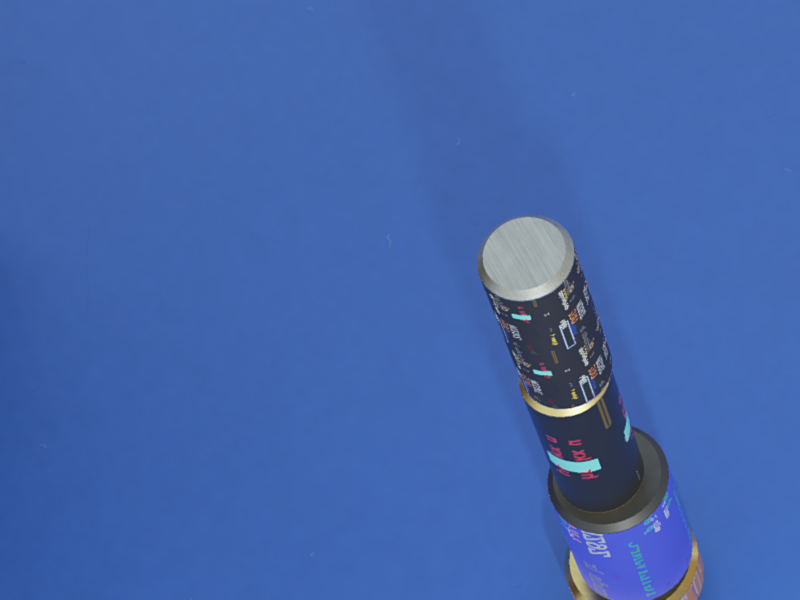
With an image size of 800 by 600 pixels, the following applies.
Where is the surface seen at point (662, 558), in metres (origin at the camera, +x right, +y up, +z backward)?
(0.160, -0.158, -2.035)

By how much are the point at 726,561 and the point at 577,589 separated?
0.10m

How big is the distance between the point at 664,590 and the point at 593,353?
11.05 inches

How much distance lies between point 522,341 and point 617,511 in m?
0.22

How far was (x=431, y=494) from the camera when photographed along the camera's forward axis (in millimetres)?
2186

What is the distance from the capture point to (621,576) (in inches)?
80.25

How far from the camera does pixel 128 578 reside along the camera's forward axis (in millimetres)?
2204

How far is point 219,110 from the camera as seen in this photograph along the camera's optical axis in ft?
7.79

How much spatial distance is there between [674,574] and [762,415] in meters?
0.15

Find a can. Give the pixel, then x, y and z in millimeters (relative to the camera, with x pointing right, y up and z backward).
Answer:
[590, 450], at (110, -87, -1916)

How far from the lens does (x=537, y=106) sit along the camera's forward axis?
2.32 meters

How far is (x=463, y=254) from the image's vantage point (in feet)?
7.45

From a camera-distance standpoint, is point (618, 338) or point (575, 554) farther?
point (618, 338)

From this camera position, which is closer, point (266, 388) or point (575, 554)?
point (575, 554)

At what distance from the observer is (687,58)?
2.31 m

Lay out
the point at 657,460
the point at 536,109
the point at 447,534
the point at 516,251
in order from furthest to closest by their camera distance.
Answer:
the point at 536,109, the point at 447,534, the point at 657,460, the point at 516,251

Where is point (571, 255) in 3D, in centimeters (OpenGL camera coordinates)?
(9.1, 2.4, -177.0)

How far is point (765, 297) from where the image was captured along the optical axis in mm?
2204
